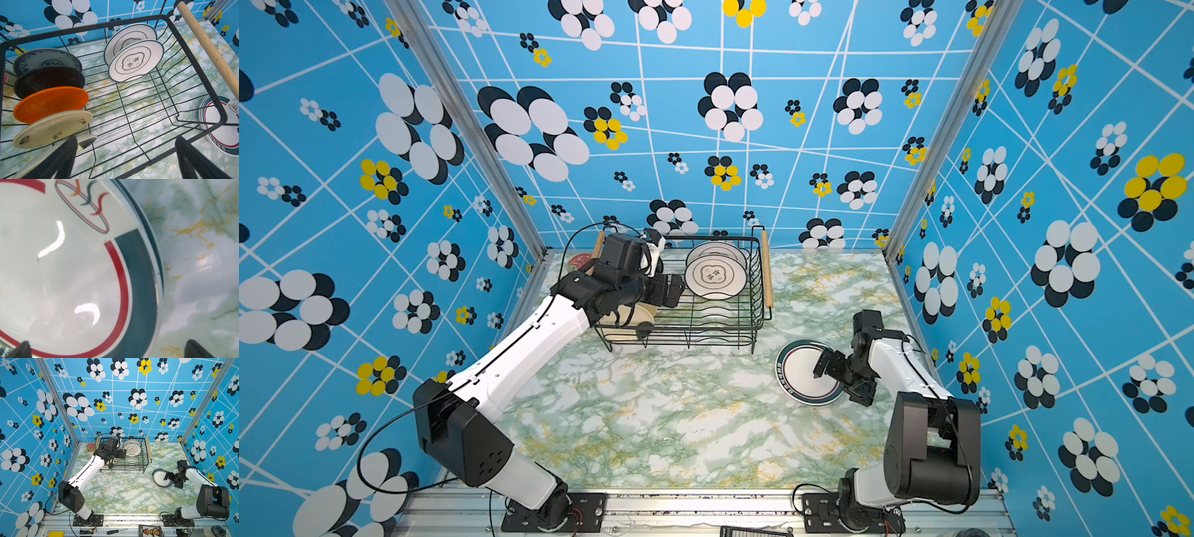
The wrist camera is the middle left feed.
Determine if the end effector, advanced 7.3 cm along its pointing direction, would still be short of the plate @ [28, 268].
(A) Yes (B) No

(B)

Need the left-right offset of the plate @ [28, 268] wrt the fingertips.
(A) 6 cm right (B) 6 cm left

(B)

